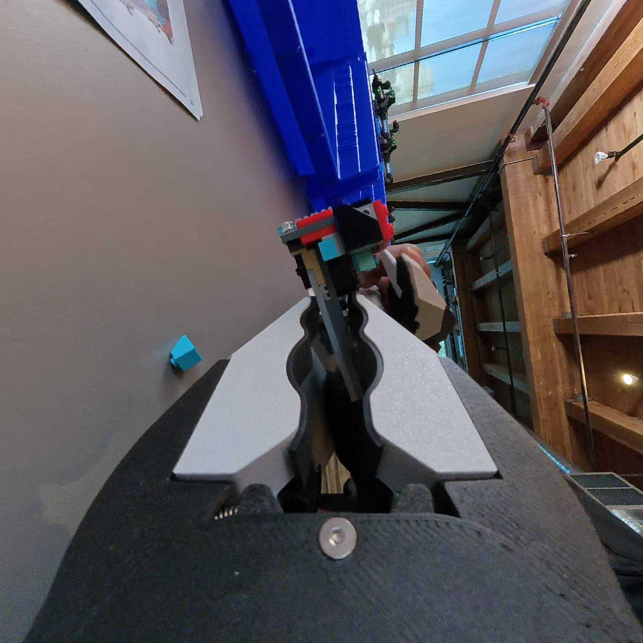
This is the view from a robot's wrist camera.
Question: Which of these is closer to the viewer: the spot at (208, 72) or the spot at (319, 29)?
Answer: The spot at (208, 72)

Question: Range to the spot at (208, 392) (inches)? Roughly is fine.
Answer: 3 in

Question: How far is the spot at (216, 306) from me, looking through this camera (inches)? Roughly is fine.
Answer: 7 in

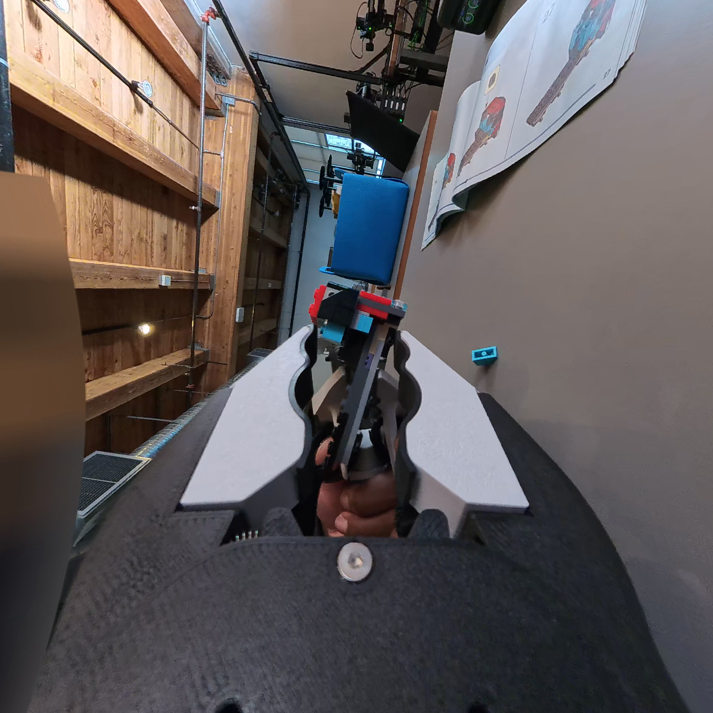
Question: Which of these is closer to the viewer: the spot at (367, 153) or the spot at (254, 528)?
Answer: The spot at (254, 528)

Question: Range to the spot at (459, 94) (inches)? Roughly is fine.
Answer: 17 in

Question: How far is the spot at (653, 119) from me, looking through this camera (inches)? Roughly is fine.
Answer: 5 in

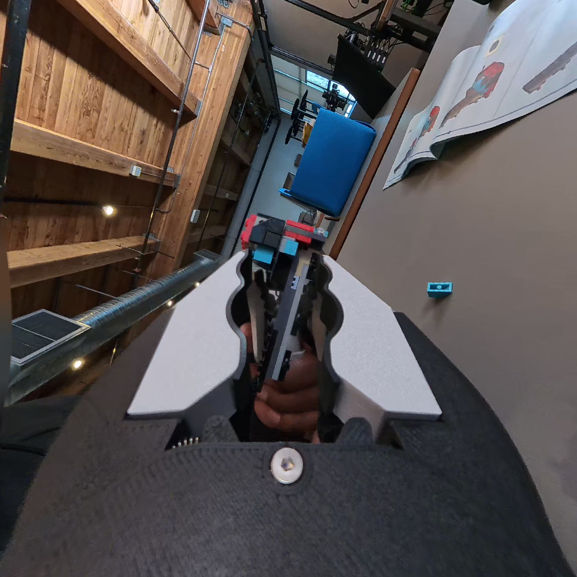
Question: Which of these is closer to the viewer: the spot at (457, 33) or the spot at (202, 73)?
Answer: The spot at (457, 33)

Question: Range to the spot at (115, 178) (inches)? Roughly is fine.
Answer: 142 in

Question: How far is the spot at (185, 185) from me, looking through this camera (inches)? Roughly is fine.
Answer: 184 in

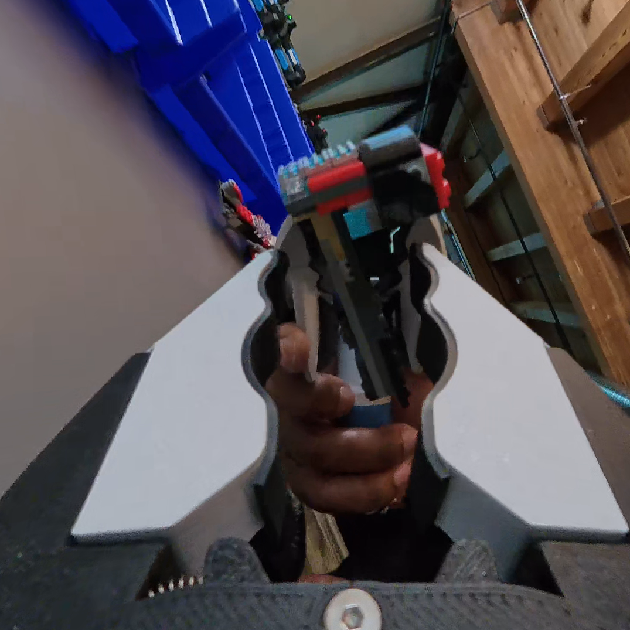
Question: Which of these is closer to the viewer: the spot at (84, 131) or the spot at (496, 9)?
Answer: The spot at (84, 131)

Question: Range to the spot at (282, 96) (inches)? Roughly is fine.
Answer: 25 in

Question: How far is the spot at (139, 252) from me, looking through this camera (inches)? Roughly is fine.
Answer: 11 in

